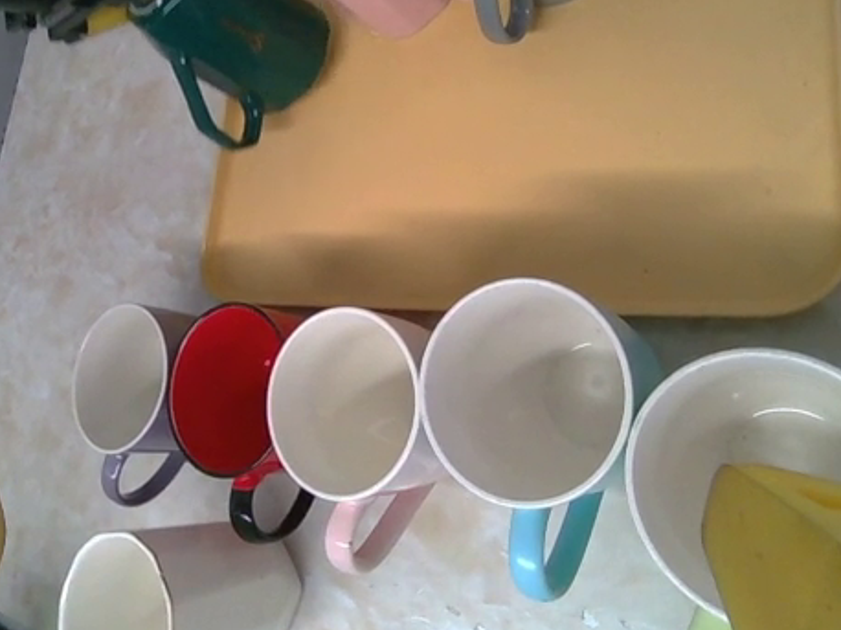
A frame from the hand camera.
Which is nearer the left edge of the frame, the pink handle at (358, 561) or the blue handle at (542, 577)?
a: the blue handle
b: the pink handle
b
Two claims: the blue handle at (542, 577) is to the left of the pink handle at (358, 561), or the blue handle at (542, 577) is to the right of the pink handle at (358, 561), from the camera's view. Which direction appears in the false claim: left or right?
a: left
b: right
a
Suppose a check flags an error unless the white mug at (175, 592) sits right of the gripper from the camera's view. Would the check pass?
a: yes
b: no
b
Is it true that the white mug is anywhere but the left half of the image?
a: yes
b: no
b
